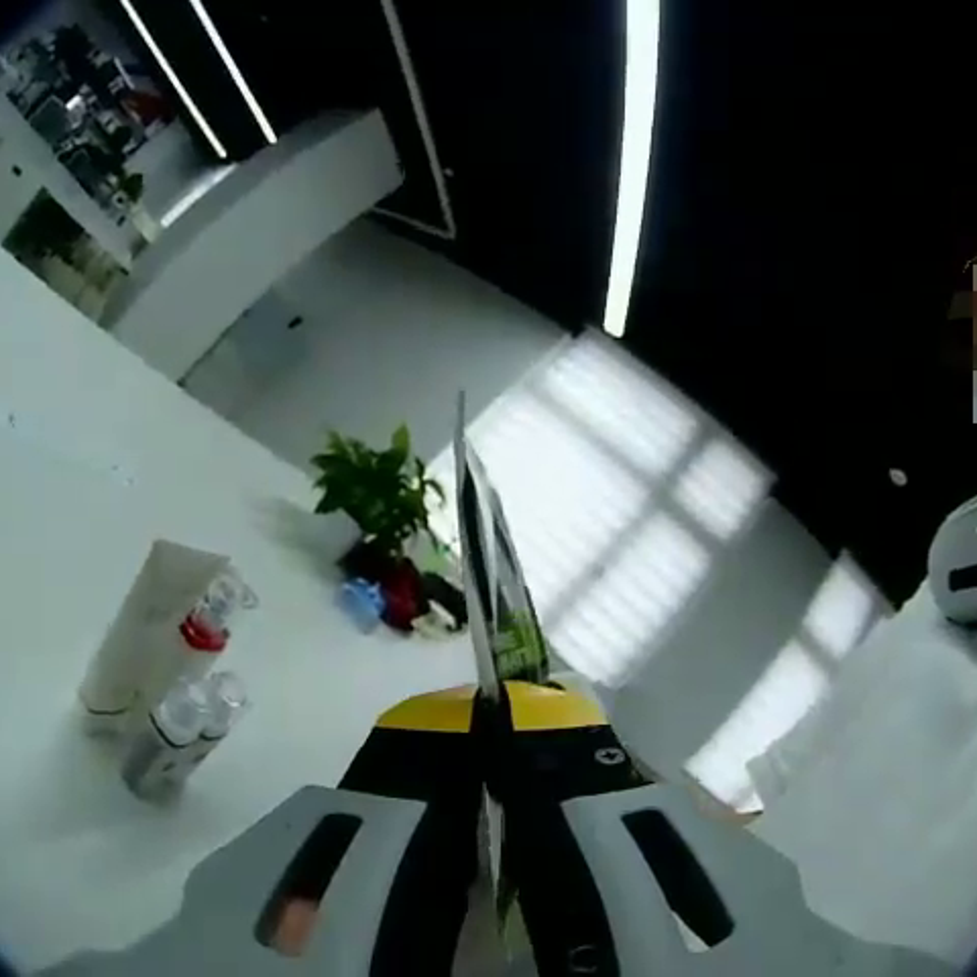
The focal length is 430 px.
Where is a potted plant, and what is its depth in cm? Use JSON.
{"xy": [383, 489], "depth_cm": 107.8}
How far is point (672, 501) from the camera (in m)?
2.32
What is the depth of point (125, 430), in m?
0.55
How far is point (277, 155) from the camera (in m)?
1.83
